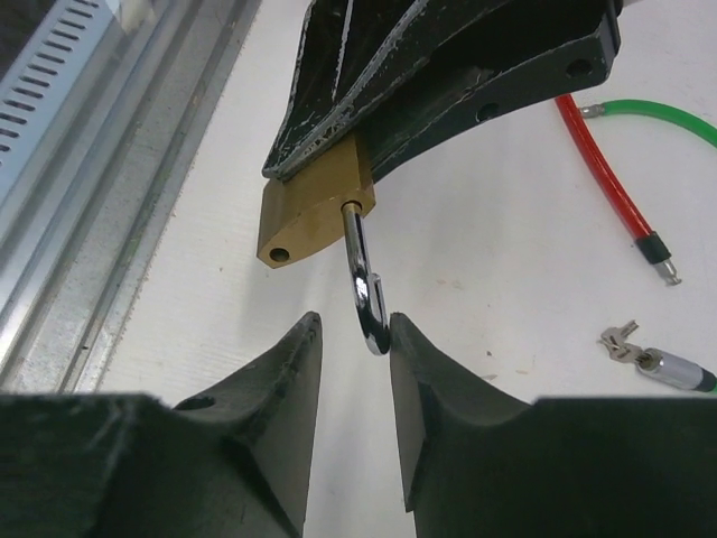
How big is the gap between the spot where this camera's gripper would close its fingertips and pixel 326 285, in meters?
0.143

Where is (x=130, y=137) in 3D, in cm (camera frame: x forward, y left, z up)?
(29.1, 15.5, 9.1)

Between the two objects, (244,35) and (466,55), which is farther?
(244,35)

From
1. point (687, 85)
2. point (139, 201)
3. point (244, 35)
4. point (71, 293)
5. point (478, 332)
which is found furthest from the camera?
point (687, 85)

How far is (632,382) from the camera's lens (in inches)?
13.02

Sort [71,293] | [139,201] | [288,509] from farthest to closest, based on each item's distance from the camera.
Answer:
1. [139,201]
2. [71,293]
3. [288,509]

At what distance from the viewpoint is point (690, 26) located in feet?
1.725

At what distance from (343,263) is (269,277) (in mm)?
51

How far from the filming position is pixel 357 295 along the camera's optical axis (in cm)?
12.4

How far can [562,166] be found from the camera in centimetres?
38.7

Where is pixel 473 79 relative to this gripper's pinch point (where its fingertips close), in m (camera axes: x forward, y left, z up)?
(0.007, -0.042, 0.087)

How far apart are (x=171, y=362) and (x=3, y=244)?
0.387ft

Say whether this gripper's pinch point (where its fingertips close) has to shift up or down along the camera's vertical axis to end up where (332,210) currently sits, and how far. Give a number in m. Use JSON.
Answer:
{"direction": "up", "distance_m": 0.038}

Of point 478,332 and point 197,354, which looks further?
point 478,332

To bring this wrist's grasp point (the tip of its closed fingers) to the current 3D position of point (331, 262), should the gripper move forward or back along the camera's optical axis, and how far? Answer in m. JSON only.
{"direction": "forward", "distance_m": 0.147}

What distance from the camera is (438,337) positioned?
0.984 feet

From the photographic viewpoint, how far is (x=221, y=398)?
0.078 meters

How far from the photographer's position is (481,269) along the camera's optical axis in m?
0.327

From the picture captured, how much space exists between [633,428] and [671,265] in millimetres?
415

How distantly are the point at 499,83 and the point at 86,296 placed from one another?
245mm

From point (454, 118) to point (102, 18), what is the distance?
298 millimetres

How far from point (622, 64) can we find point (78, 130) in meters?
0.515

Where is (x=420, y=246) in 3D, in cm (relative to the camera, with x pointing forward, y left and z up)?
(32.0, -4.4, 1.9)

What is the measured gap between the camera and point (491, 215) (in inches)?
13.67

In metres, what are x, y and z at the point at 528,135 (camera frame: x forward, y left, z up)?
(0.389, -0.151, 0.123)

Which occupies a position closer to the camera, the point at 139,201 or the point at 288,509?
the point at 288,509

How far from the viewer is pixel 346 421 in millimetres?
265
